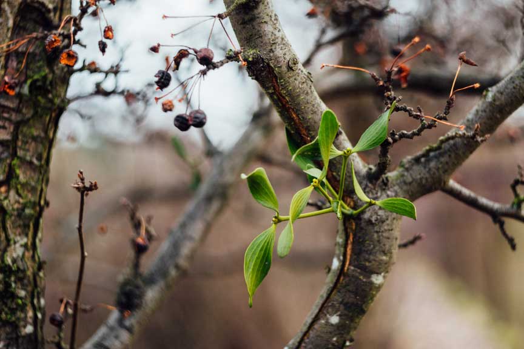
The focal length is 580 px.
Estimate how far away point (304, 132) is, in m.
0.366
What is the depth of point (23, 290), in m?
0.420
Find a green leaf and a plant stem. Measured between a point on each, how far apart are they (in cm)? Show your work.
Green leaf: at (258, 260), depth: about 33.2 cm
Plant stem: at (307, 214), depth: about 32.8 cm
Gap in the image plane: about 3.9 cm
Depth gap = 33.2 - 32.8 = 0.4 cm
Total distance = sqrt(gap in the image plane^2 + depth gap^2) = sqrt(3.9^2 + 0.4^2) = 3.9 cm
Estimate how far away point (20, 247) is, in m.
0.421
